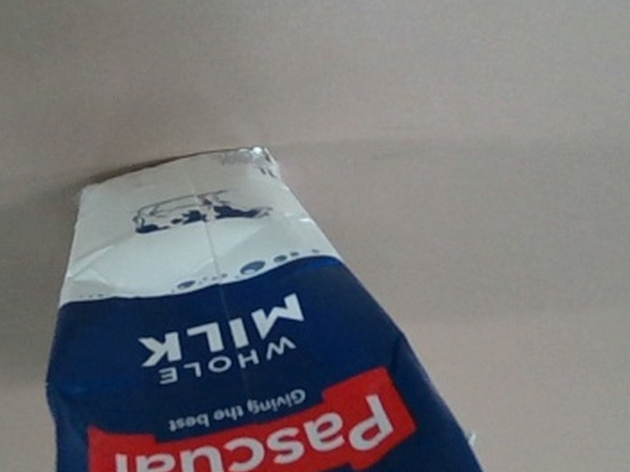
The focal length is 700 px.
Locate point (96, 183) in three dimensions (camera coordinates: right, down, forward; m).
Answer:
(-0.080, -0.019, 0.250)

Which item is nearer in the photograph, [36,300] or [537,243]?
[36,300]

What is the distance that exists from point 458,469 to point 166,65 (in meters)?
0.184

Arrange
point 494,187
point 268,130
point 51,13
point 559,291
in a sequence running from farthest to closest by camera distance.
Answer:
point 559,291
point 494,187
point 268,130
point 51,13

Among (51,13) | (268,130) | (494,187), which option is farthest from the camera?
(494,187)

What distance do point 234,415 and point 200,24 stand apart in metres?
0.161

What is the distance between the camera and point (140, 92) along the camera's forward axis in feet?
0.806

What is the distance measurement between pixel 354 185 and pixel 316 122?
0.099ft

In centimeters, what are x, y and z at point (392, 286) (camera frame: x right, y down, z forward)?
(3.3, 2.2, 30.0)

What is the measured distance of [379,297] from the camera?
0.302 meters

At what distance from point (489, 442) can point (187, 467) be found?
0.274 m

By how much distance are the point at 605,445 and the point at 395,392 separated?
0.973 ft

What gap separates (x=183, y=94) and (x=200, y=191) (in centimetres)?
5.0

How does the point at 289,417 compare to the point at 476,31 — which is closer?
the point at 289,417

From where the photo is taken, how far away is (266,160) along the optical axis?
258mm

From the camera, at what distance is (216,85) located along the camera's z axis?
25.0cm

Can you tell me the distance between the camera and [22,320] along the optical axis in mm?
273

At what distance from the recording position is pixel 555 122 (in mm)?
282

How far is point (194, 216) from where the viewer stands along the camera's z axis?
19.6 centimetres

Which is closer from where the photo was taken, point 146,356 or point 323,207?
point 146,356

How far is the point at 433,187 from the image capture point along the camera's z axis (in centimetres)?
28.4

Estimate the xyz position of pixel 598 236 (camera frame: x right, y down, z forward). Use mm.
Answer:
(122, 0, 310)

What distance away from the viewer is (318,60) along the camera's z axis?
0.253 metres
